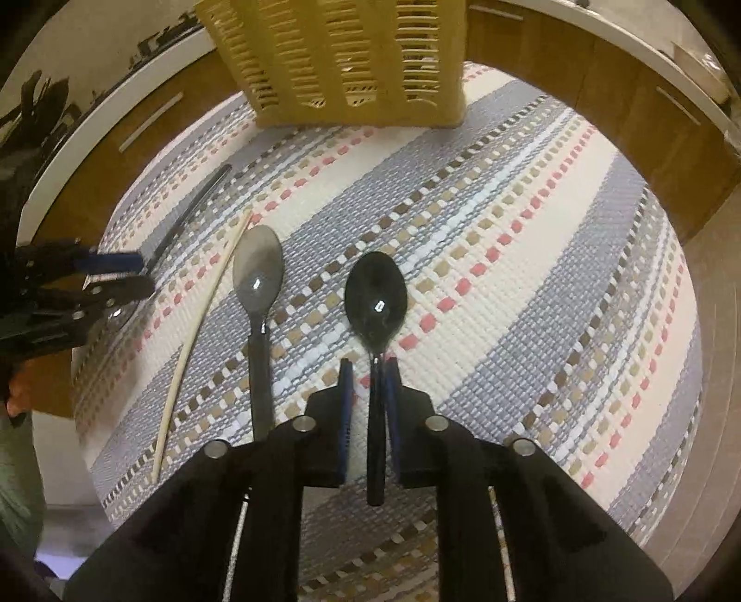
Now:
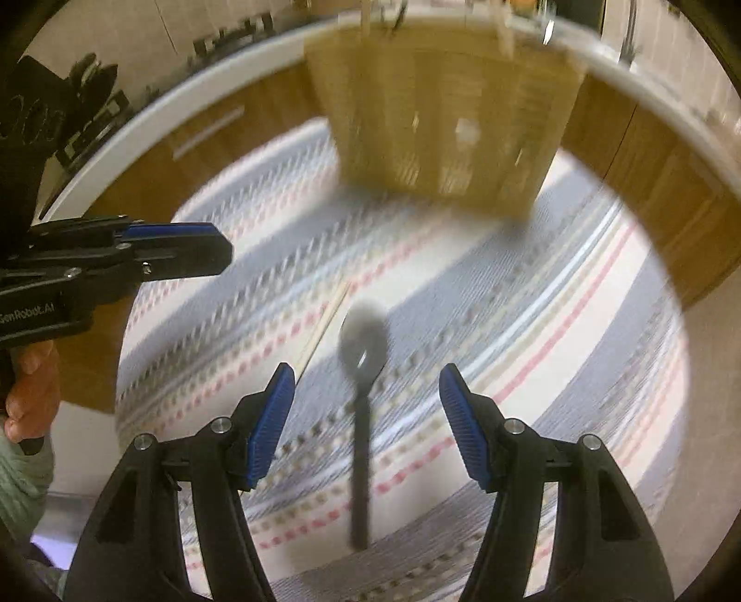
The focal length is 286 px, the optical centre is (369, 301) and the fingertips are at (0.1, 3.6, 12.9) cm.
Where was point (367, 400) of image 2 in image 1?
[264, 337]
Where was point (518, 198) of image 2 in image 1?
[436, 105]
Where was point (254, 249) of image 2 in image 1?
[173, 210]
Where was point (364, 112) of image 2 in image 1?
[258, 53]
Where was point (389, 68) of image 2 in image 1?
[268, 2]
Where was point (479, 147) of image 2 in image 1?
[374, 59]
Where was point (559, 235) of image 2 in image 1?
[495, 138]
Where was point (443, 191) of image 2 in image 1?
[352, 110]
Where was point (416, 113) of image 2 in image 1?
[303, 40]
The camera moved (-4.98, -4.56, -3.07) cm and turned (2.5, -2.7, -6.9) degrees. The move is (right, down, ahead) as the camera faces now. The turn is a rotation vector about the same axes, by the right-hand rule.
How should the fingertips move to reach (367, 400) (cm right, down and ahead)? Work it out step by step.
Same point in image 1: (264, 337)
Lens distortion: small
Without the rotation = (264, 337) rotated by (-2.5, 2.7, 6.9) degrees = (274, 337)
Shift in x = 274 - 367 = -93 px
Pixels from centre = 274 - 369 = -95 px
Depth = (focal length * move right - pixels from centre * move ahead) / shift = (286 * (-4.98) - (-95) * (-3.07)) / (-93) = (-1424.28 - 291.65) / (-93) = -1715.93 / (-93) = 18.5 cm
Right of the camera ~ -0.1 cm
Down from the camera ~ 6.7 cm
Offset = (right, down, depth) - fingertips = (-0.1, 6.7, 18.5) - (0.1, 3.6, 12.9) = (-0.2, 3.1, 5.6) cm
If I closed now, would that point be between the fingertips? no
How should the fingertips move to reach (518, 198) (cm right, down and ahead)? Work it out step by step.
Same point in image 1: (436, 105)
Lens distortion: too large to triangulate
Depth by eye ~ 19.6 cm
Right of the camera ~ 12.0 cm
Down from the camera ~ -8.3 cm
Offset = (right, down, depth) - fingertips = (12.0, -8.3, 19.6) - (0.1, 3.6, 12.9) = (11.9, -11.9, 6.7) cm
If I closed now, would that point be between the fingertips? no
